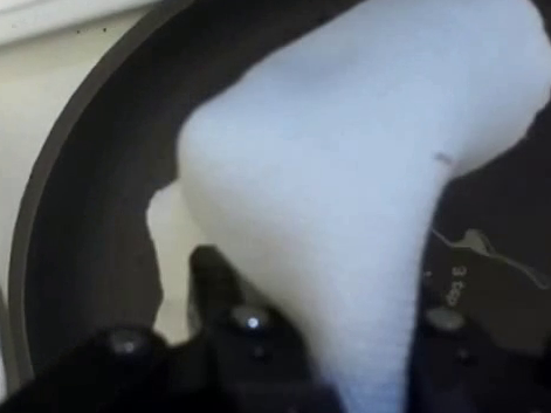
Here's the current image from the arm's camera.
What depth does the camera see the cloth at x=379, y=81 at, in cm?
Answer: 14.3 centimeters
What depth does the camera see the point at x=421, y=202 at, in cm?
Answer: 14.0 centimeters
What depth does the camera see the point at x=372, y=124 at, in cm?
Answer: 13.8 centimeters
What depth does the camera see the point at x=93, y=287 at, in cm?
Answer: 38.6 centimeters
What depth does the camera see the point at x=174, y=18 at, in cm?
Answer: 30.4 centimeters
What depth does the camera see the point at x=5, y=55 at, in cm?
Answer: 35.9 centimeters
